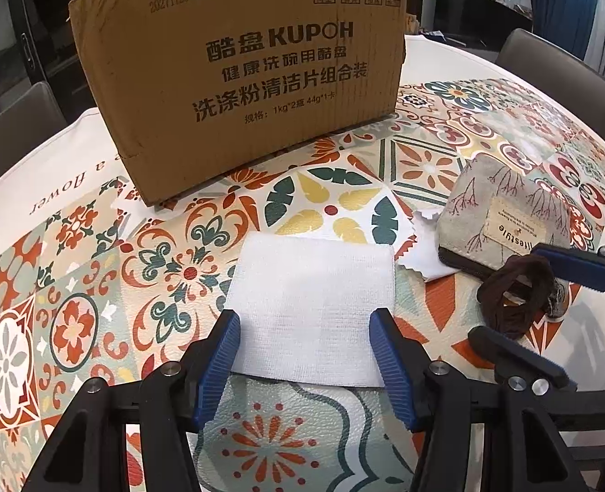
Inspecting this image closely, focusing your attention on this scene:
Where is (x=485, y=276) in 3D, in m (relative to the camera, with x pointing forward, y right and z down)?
(0.130, 0.101, 0.017)

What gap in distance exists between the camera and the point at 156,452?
0.04m

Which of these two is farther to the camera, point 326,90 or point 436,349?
point 326,90

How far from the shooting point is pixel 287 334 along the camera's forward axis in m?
0.12

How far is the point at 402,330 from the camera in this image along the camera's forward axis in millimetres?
122

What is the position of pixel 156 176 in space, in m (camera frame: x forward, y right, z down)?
(0.156, -0.093, -0.044)

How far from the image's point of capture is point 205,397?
7.2 cm

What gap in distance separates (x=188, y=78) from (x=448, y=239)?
16.6cm

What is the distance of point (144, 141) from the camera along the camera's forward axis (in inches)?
5.35

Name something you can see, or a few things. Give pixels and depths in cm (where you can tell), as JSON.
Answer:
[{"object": "round table", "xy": [57, 176]}, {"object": "pouch", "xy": [508, 217], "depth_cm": 13.3}, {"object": "brown cardboard box", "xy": [244, 71], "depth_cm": 14.0}, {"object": "white folded cloth", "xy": [312, 303], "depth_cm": 12.9}]

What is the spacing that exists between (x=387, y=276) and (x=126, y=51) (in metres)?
0.18

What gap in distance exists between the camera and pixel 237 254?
15.2 cm

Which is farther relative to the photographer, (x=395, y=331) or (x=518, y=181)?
(x=518, y=181)

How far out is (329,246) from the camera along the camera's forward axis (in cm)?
14.9

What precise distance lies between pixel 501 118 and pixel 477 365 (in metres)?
0.31

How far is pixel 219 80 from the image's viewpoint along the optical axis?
136mm

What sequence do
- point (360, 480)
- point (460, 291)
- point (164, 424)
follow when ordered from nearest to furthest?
point (164, 424), point (360, 480), point (460, 291)

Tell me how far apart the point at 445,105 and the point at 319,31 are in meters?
0.20
